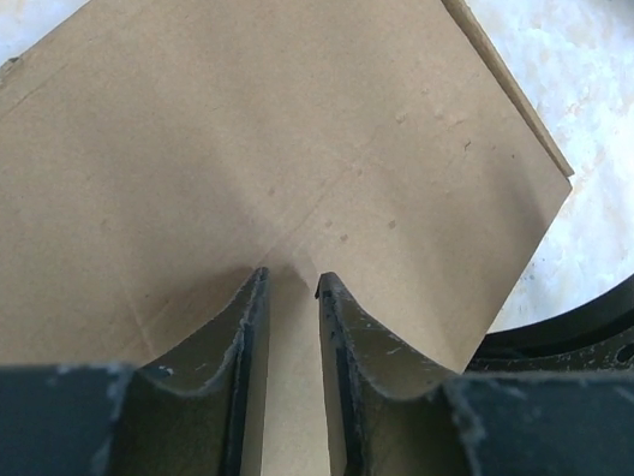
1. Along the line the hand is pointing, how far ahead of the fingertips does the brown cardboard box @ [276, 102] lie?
Around 0.055 metres
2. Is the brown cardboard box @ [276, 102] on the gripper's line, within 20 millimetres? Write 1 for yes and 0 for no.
0
